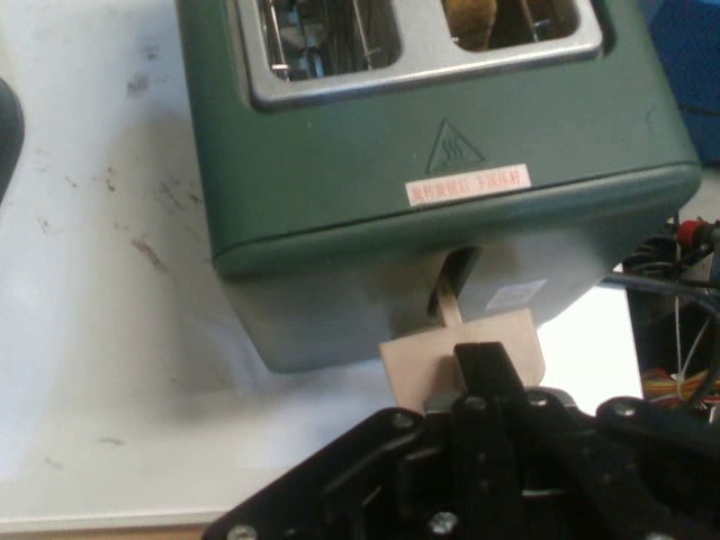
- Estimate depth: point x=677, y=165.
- 0.172 m
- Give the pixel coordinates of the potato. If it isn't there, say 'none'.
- none
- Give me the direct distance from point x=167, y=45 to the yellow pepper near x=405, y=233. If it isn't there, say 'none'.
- none
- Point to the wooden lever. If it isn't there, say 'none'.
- x=425, y=358
